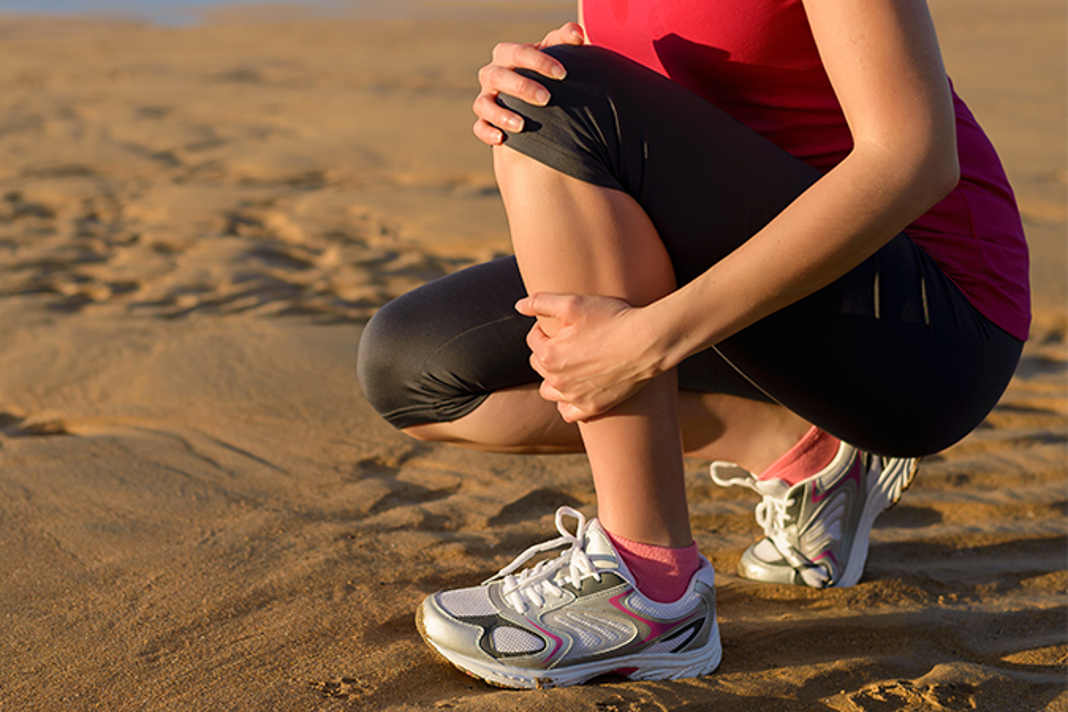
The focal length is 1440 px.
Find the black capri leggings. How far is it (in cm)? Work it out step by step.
Pixel: (701, 212)
Endpoints: (383, 307), (1019, 345)
Size in the image = sqrt((1019 - 383)**2 + (345 - 307)**2) = 637 px
Physical size ~ 55.7 cm
Distance from the camera = focal length * physical size / size in the image = 1440 * 55.7 / 637 = 125.9 cm
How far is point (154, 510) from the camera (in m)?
1.558
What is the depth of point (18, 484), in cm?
160.0
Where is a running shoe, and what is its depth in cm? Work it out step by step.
Pixel: (571, 621)
Endpoints: (416, 617), (714, 621)
Size in the image = sqrt((714 - 416)**2 + (621 - 617)**2) = 298 px
Physical size ~ 26.1 cm
Distance from the camera = focal length * physical size / size in the image = 1440 * 26.1 / 298 = 126.1 cm
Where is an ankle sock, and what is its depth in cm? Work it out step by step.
Pixel: (658, 567)
Endpoints: (605, 532), (689, 579)
Size in the image = sqrt((689 - 605)**2 + (579 - 532)**2) = 96 px
Physical size ~ 8.5 cm
Distance from the camera = focal length * physical size / size in the image = 1440 * 8.5 / 96 = 127.5 cm
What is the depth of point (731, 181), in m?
1.211
